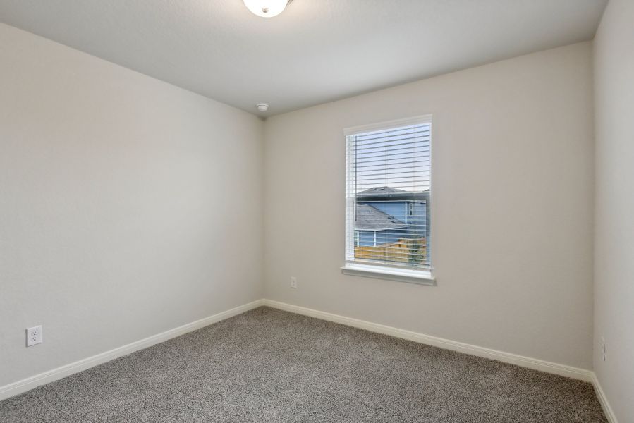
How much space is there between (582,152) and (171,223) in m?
3.31

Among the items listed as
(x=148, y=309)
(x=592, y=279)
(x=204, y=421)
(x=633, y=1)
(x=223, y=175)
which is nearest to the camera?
(x=633, y=1)

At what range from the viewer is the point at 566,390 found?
82.0 inches

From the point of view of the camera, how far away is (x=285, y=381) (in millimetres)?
2238

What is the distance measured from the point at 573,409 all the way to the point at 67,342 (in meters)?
3.31

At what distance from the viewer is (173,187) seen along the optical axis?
303cm

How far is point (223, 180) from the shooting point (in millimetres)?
3506

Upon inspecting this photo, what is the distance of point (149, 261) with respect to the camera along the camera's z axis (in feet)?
9.31

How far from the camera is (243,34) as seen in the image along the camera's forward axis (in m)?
2.14

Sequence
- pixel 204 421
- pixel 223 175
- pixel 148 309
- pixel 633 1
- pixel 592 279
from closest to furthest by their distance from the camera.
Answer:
pixel 633 1 → pixel 204 421 → pixel 592 279 → pixel 148 309 → pixel 223 175

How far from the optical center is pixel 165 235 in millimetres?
2961

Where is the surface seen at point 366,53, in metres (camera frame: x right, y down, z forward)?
(0.36, -1.17, 2.39)

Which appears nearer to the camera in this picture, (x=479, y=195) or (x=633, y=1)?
(x=633, y=1)

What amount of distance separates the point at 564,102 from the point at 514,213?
0.83 meters

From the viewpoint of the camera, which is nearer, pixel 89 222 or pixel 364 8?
pixel 364 8

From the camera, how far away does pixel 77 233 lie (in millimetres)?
2367

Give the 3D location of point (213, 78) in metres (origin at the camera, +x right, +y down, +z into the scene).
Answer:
(-0.91, -1.17, 2.85)

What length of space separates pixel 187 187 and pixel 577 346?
3.40 m

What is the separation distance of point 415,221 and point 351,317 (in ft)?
3.90

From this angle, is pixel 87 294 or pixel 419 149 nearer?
pixel 87 294

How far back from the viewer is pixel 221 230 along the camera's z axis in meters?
3.50

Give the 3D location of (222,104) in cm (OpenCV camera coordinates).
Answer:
(-102, -115, 348)

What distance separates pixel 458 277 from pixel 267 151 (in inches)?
99.9
